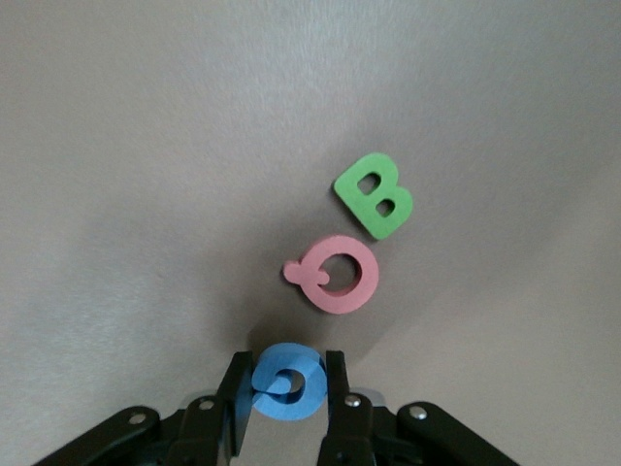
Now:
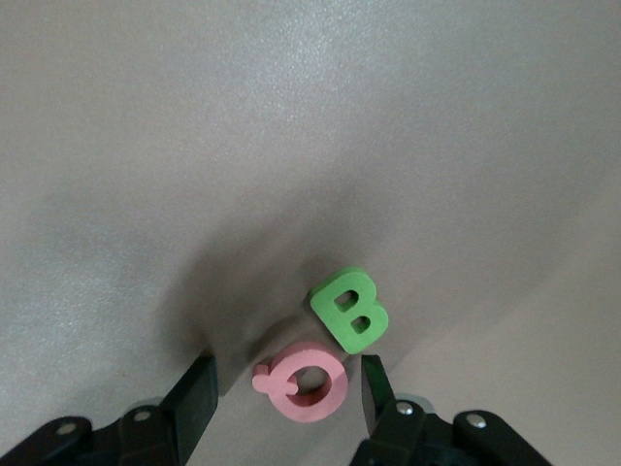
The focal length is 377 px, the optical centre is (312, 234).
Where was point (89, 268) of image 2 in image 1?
[124, 169]
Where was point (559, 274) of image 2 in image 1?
[582, 154]
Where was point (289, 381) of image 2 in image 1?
[320, 269]
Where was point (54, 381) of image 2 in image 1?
[98, 283]
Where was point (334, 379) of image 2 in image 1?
[364, 266]
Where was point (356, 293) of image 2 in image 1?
[378, 175]
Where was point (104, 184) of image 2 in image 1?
[133, 85]
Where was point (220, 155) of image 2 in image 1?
[239, 50]
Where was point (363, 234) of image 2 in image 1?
[380, 121]
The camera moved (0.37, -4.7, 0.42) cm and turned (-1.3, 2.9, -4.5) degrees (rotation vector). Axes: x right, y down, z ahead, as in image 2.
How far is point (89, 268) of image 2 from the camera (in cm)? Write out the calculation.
Same point in image 1: (124, 169)
Lens distortion: small
With the camera's turn undone = (124, 169) rotated by (1.3, -2.9, 4.5) degrees = (105, 142)
Disparity in y = 142 - 268 = -126 px
Pixels from centre = 142 - 234 = -92 px
Depth = (focal length × move down - pixels from centre × move ahead) / disparity = (377 × (-4.7) - (-92) × 0.42) / (-126) = (-1771.9 - (-38.64)) / (-126) = -1733.26 / (-126) = 13.8 cm
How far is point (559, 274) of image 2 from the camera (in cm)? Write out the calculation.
Same point in image 1: (582, 154)
Lens distortion: small
With the camera's turn undone = (582, 154) rotated by (1.3, -2.9, 4.5) degrees = (561, 168)
Disparity in y = 168 - 274 = -106 px
Pixels from centre = 168 - 234 = -66 px
Depth = (focal length × move down - pixels from centre × move ahead) / disparity = (377 × (-4.7) - (-66) × 0.42) / (-106) = (-1771.9 - (-27.72)) / (-106) = -1744.18 / (-106) = 16.5 cm
